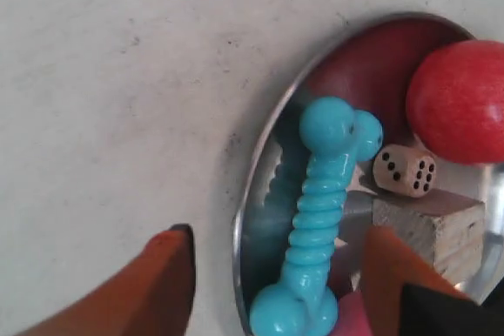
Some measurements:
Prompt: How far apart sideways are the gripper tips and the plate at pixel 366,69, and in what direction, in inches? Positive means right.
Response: 2.1

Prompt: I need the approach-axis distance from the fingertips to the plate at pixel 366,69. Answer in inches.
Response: 6.1

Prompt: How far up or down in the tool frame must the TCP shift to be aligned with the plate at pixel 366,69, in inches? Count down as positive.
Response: -0.9

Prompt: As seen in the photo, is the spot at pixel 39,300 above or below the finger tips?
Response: below

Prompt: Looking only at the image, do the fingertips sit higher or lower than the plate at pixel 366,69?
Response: lower

